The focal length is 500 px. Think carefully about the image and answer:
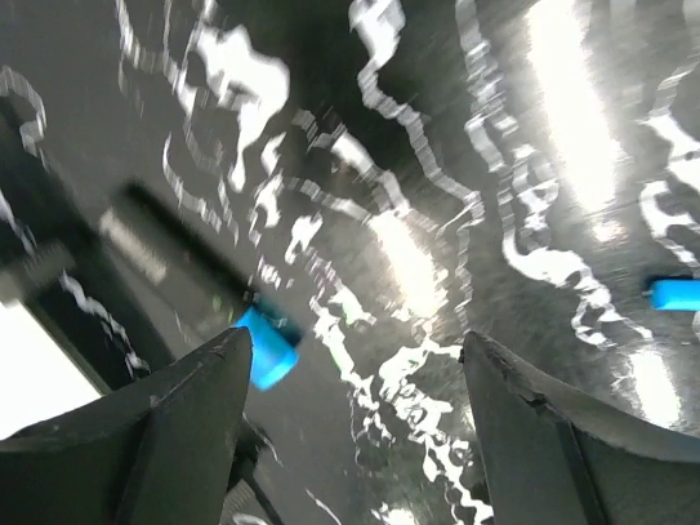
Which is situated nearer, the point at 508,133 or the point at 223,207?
the point at 508,133

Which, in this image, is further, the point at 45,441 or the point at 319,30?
the point at 319,30

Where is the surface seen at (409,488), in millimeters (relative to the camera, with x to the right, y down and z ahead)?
(32, 123, 270)

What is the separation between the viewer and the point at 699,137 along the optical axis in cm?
17.9

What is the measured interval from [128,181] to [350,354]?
0.402 ft

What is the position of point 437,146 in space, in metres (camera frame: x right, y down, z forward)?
(0.033, -0.044, 0.191)

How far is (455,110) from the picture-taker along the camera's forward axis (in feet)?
0.606

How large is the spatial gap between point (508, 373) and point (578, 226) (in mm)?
117

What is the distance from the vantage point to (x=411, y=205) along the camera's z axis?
0.202 m

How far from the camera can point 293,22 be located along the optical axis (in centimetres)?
17.9

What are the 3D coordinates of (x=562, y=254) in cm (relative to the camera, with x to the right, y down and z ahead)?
(8.7, -0.3, 20.4)

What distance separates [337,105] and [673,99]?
0.121m

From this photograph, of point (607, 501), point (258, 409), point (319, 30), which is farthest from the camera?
point (258, 409)

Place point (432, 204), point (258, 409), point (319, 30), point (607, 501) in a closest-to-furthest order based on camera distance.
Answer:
point (607, 501), point (319, 30), point (432, 204), point (258, 409)

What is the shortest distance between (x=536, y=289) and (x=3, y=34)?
0.232 metres

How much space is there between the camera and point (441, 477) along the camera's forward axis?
264 millimetres

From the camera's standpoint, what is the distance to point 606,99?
0.582 feet

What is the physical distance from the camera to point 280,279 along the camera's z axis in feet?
0.731

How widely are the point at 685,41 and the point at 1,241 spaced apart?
0.939ft

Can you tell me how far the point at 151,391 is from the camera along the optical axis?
91mm

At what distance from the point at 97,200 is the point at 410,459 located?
0.641ft

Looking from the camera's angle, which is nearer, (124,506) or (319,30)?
(124,506)

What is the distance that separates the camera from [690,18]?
164mm
